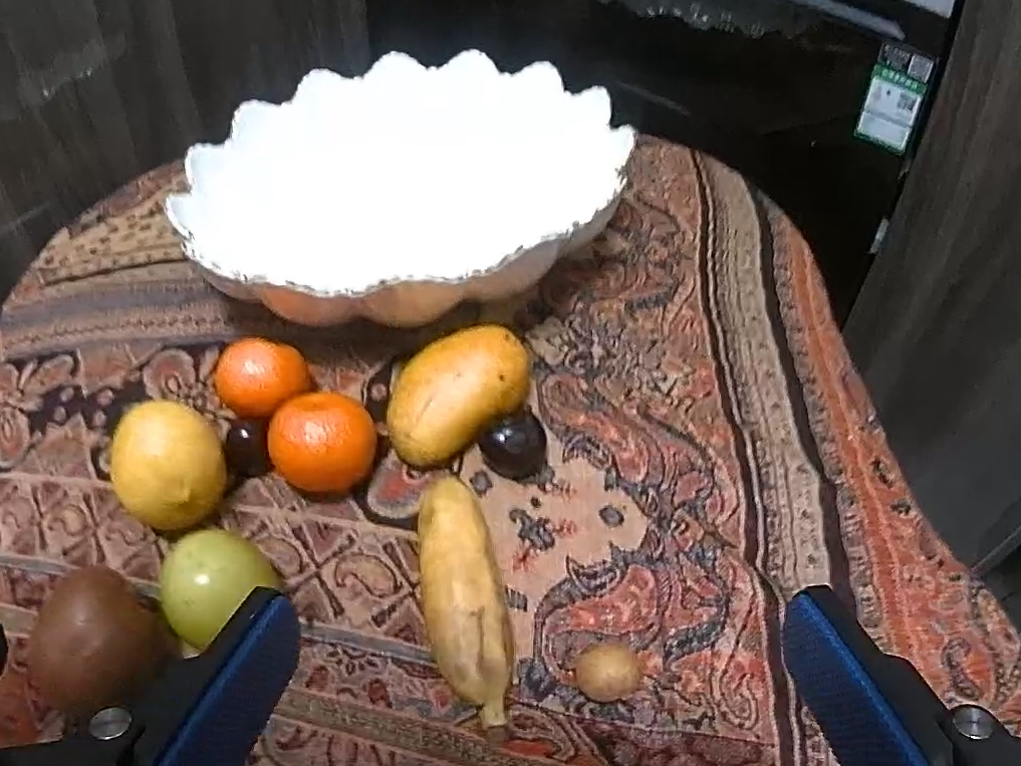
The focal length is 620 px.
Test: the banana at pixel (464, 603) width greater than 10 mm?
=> yes
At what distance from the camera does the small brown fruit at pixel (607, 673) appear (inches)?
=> It's roughly 7.9 in from the lens.
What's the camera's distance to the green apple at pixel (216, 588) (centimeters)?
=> 19.5 cm, roughly.
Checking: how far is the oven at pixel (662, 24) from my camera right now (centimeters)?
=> 44.7 cm.
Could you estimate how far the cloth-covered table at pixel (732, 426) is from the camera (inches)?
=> Estimated at 11.3 in.
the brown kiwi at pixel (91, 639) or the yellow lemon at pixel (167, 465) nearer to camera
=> The brown kiwi is in front.
